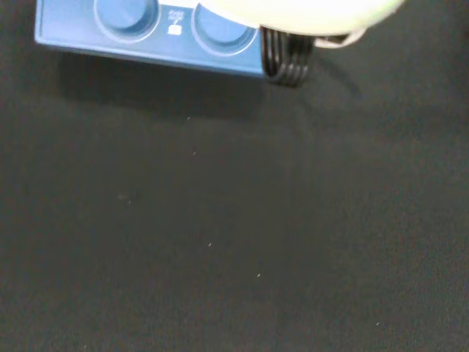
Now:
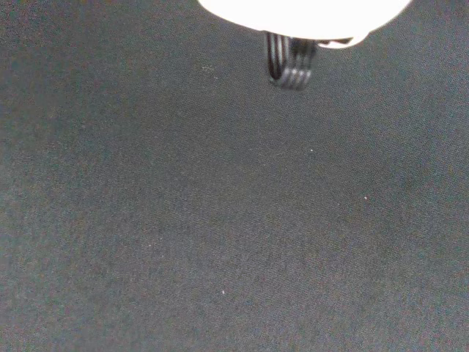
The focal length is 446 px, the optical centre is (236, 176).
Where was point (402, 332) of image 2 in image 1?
out of view
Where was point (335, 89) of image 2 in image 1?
[219, 193]
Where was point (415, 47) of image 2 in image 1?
[271, 156]
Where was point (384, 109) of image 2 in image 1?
[258, 202]
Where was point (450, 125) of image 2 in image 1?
[309, 206]
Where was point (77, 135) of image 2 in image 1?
[18, 259]
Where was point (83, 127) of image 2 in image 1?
[22, 252]
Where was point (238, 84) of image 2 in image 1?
[145, 200]
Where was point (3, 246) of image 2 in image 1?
out of view
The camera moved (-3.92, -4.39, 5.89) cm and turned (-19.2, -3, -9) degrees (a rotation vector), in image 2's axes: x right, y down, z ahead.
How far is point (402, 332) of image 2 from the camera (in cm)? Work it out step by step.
Match in image 1: out of view, so can't triangulate
Depth: about 23.1 cm
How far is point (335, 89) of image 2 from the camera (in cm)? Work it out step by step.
Match in image 1: (219, 193)
Lens distortion: small
With the camera's turn undone = (219, 193) rotated by (19.2, 3, 9) degrees = (252, 39)
Disparity in x = 252 - 335 = -83 px
Pixels from centre = 252 - 236 = 16 px
Depth = (focal length * move right - pixels from centre * move ahead) / disparity = (446 * (-3.92) - 16 * 5.89) / (-83) = (-1748.32 - 94.24) / (-83) = -1842.56 / (-83) = 22.2 cm
